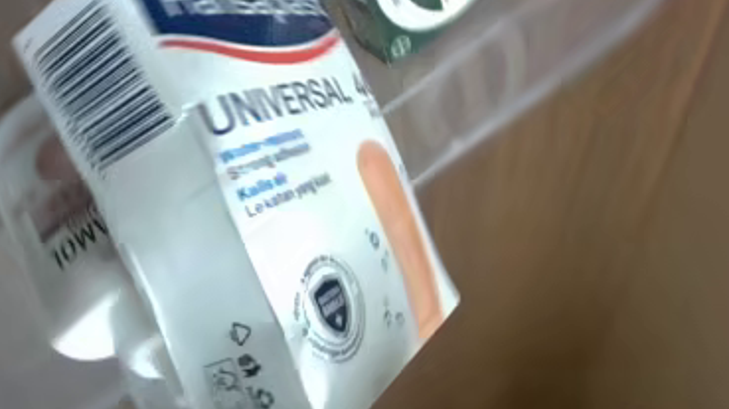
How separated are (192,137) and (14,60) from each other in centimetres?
13.5

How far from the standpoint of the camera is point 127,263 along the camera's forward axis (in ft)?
0.455

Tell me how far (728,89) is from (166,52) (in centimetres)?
44.2

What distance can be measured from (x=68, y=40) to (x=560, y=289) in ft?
1.646

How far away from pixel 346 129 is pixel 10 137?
130mm

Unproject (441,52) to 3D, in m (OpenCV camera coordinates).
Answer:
(0.027, -0.055, 0.236)

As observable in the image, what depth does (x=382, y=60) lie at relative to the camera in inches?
9.38

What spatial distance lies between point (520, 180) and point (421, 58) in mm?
214

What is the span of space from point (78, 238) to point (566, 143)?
0.334 metres

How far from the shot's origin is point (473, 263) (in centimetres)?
46.3

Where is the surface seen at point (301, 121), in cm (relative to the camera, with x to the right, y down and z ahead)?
(-1.4, -1.8, 14.3)

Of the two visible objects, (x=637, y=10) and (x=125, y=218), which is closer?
(x=125, y=218)

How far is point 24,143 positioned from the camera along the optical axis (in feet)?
0.682

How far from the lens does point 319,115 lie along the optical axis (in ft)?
0.494

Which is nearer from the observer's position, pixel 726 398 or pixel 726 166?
pixel 726 166

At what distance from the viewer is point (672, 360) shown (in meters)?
0.618

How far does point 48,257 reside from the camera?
18.4 centimetres

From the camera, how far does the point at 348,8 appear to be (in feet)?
0.747

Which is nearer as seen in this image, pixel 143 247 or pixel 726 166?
pixel 143 247

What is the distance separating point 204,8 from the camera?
5.24 inches

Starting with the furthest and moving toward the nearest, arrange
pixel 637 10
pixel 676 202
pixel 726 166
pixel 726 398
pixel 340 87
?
pixel 726 398
pixel 676 202
pixel 726 166
pixel 637 10
pixel 340 87

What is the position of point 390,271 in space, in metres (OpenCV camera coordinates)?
(0.006, 0.016, 0.157)

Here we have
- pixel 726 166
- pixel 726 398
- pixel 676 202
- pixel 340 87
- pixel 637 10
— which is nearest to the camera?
pixel 340 87
